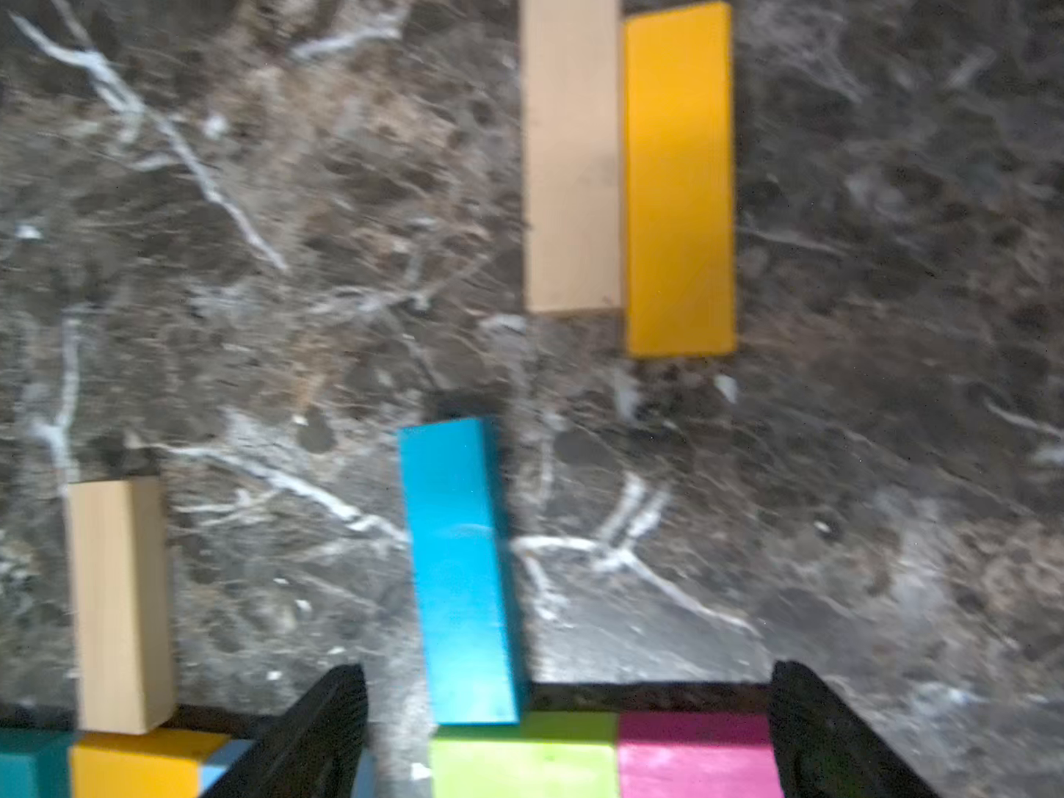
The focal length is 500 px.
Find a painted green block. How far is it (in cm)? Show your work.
Position in the image: (530, 775)
Edges: (433, 772), (617, 772)
Apparent span = 617 - 433 = 184 px
Physical span ≈ 5.9 cm
Distance = focal length * physical span / apparent span = 500 * 5.9 / 184 = 16.0 cm
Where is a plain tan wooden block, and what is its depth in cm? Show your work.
Position in the image: (119, 564)
Edges: (114, 481), (129, 733)
Apparent span = sqrt((129 - 114)^2 + (733 - 481)^2) = 252 px
Physical span ≈ 8.9 cm
Distance = focal length * physical span / apparent span = 500 * 8.9 / 252 = 17.7 cm
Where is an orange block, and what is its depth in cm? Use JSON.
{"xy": [134, 772], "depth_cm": 18.5}
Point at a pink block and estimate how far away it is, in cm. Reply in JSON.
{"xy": [696, 763], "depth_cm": 14.3}
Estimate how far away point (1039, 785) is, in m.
0.138
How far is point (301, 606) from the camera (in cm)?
18.5
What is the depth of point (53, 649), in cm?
21.2
